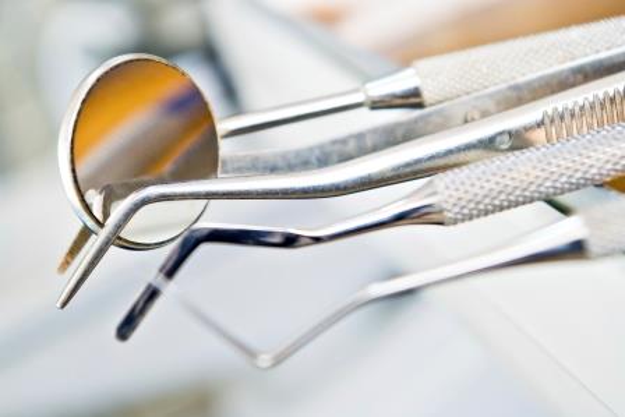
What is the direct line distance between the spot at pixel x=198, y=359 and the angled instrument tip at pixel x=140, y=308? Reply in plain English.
~4.2 centimetres
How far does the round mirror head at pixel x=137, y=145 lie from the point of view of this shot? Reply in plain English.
The depth is 13.2 centimetres.
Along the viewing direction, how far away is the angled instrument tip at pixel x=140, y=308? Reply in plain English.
That's 12.9 centimetres.
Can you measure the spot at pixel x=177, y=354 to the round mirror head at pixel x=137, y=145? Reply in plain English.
Best guess: 4.9 centimetres.
